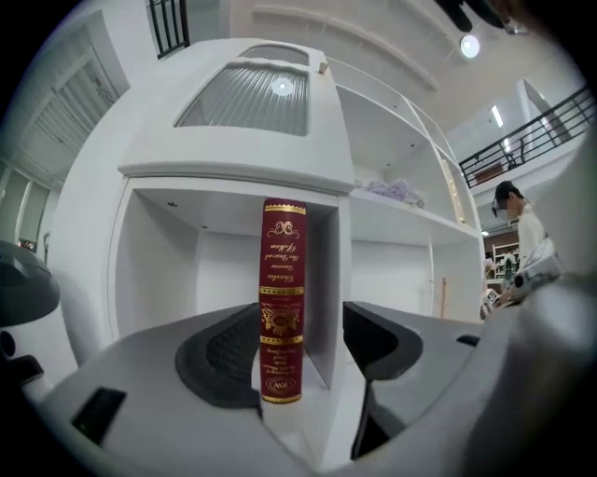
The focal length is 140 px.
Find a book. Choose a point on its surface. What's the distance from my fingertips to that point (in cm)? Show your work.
Where the fingertips would meet: pixel (309, 302), depth ~ 11.0 cm
Book: pixel (284, 297), depth ~ 12.0 cm
Ahead = object depth - fingertip depth = 12.0 - 11.0 = 1.0 cm
Right of the fingertips ~ -2.2 cm
Down from the fingertips ~ 0.1 cm
Total distance = sqrt(ahead**2 + right**2 + down**2) = sqrt(1.0**2 + (-2.2)**2 + 0.1**2) = 2.4 cm
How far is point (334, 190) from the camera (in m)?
0.162
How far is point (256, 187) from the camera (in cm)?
14.1
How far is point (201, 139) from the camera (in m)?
0.117
